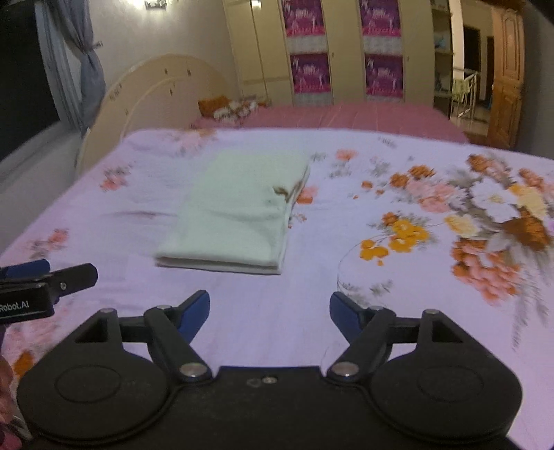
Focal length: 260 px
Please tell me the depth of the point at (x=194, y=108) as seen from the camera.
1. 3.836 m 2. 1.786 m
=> 2
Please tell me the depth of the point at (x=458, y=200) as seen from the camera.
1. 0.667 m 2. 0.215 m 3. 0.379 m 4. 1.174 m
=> 3
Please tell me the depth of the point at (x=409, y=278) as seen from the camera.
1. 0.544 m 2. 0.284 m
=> 2
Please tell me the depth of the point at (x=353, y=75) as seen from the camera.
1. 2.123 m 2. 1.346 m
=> 1
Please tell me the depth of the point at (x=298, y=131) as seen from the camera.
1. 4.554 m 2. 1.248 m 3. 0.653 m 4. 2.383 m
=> 3
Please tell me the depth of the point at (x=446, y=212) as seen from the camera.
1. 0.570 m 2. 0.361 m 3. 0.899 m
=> 2
